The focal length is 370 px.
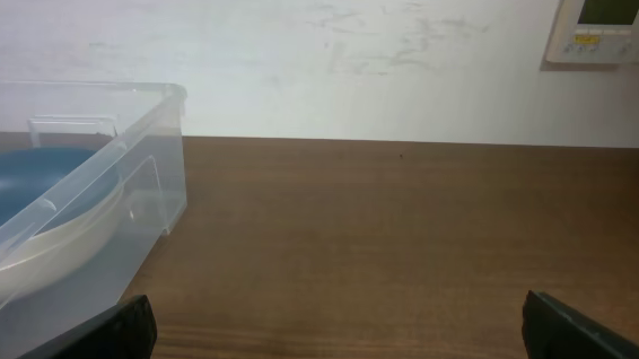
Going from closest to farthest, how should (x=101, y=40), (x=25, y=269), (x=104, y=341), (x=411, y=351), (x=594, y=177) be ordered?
(x=104, y=341)
(x=25, y=269)
(x=411, y=351)
(x=594, y=177)
(x=101, y=40)

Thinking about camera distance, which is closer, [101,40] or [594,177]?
[594,177]

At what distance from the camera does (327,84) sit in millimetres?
583

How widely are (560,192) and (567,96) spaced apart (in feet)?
0.61

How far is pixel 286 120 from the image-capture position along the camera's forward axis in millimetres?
617

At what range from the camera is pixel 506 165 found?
1.815 ft

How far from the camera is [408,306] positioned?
1.030 ft

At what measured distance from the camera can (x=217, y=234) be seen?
15.75 inches

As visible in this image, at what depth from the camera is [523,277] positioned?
345 millimetres

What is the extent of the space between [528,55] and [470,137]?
0.15 m

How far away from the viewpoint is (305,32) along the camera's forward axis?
1.788ft

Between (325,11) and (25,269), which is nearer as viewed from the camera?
(25,269)

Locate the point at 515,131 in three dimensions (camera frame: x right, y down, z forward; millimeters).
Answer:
(330, -81, 605)

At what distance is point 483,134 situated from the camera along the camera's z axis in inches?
24.10

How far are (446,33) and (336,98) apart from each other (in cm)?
19.0

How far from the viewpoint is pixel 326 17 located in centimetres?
53.3

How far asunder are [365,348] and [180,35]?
0.51m

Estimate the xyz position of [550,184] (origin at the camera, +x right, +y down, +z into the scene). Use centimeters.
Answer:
(32.4, 0.7, 50.2)

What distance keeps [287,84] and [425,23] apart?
0.23 metres

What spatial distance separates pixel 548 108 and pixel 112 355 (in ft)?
2.20

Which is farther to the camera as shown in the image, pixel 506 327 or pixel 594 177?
pixel 594 177

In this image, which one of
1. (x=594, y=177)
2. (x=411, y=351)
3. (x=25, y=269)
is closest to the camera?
(x=25, y=269)

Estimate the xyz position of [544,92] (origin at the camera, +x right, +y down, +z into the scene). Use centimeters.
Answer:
(35.7, -13.9, 56.7)
